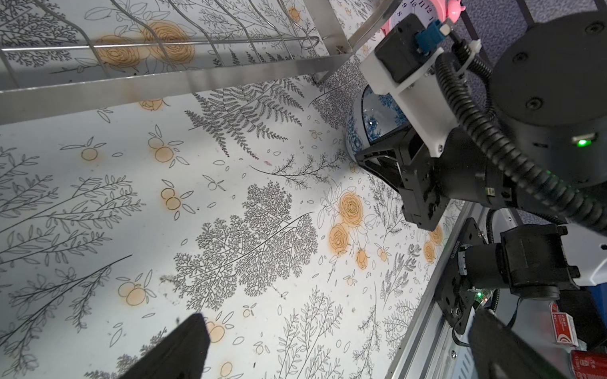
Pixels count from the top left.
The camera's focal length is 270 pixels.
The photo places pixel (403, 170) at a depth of 198 mm.
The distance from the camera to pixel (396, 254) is 347 mm.
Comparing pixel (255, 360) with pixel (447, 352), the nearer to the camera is pixel (255, 360).
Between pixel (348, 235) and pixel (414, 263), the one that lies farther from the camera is pixel (414, 263).
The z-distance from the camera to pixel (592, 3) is 387 mm.
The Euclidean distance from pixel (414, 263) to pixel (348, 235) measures 126 mm.
